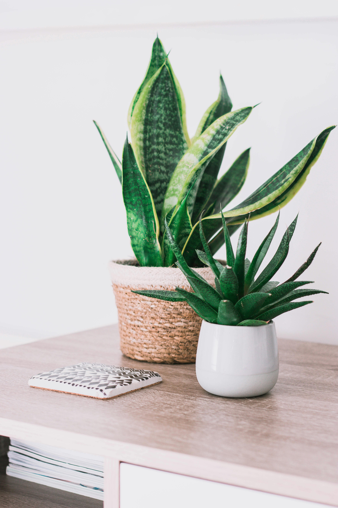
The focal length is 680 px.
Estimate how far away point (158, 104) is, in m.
0.820
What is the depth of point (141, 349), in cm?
82.7
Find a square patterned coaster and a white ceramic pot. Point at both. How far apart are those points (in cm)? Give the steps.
Square patterned coaster: pixel (95, 380), depth ≈ 71.3 cm
White ceramic pot: pixel (237, 359), depth ≈ 68.6 cm
Offset across the image ≈ 14.8 cm
Depth offset = 71.3 - 68.6 = 2.7 cm
Distance = sqrt(offset across the image^2 + depth offset^2) = sqrt(14.8^2 + 2.7^2) = 15.0 cm
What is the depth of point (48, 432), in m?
0.614
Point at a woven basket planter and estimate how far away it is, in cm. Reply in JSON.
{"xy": [154, 315], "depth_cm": 81.0}
